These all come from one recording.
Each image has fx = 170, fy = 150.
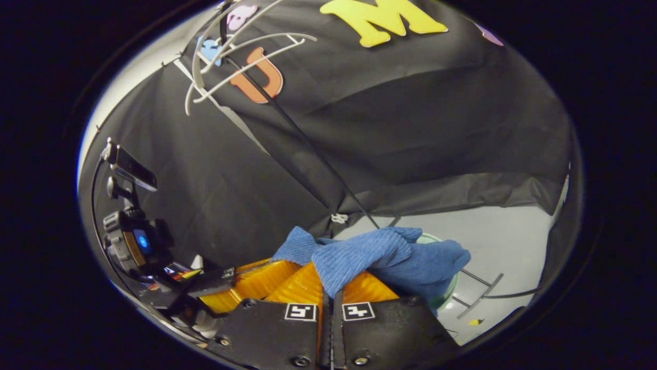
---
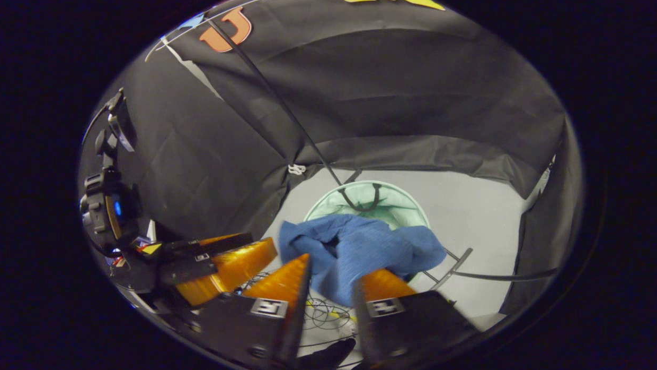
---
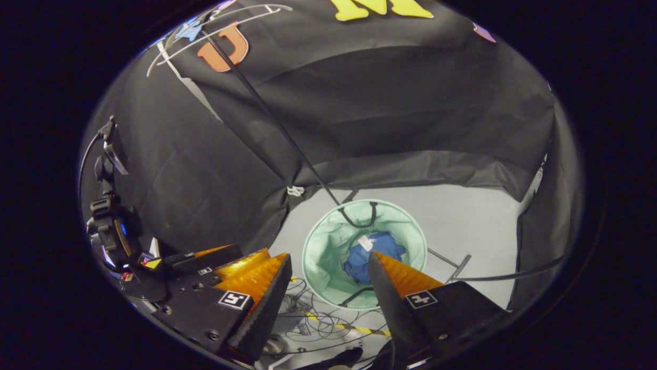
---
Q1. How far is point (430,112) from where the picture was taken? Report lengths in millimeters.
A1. 535 mm, roughly.

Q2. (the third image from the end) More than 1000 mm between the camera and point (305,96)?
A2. nope

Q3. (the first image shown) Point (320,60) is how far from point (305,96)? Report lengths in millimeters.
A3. About 171 mm, straight-line.

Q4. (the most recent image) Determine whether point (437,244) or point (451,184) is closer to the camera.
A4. Looks like point (437,244).

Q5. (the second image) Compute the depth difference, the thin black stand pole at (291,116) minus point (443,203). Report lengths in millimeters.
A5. Something like -80 mm.

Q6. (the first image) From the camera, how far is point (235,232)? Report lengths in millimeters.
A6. Looks like 868 mm.

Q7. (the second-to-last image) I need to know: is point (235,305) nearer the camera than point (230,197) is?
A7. yep

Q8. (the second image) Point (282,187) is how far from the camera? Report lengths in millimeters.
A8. Looks like 1067 mm.

